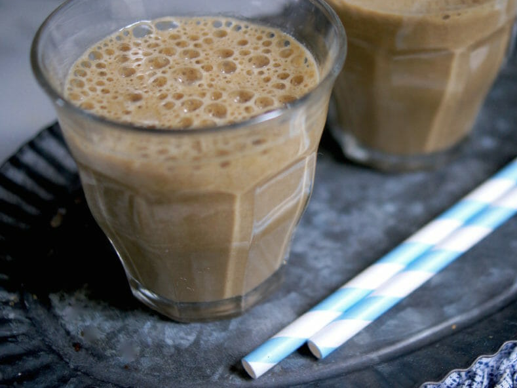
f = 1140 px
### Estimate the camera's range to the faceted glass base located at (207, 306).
13.8 inches

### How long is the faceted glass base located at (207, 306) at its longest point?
1.7 inches

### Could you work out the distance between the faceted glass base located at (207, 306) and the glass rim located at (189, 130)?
3.3 inches

